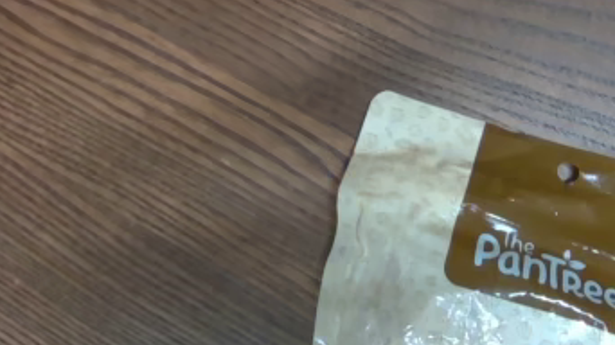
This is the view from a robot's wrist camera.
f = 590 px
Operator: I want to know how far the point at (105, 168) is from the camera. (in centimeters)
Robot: 24.2 centimetres
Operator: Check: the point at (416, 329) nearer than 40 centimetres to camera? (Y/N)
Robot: Y
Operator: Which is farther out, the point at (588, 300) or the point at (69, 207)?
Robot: the point at (69, 207)
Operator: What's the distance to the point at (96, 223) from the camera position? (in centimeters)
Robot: 24.1 centimetres
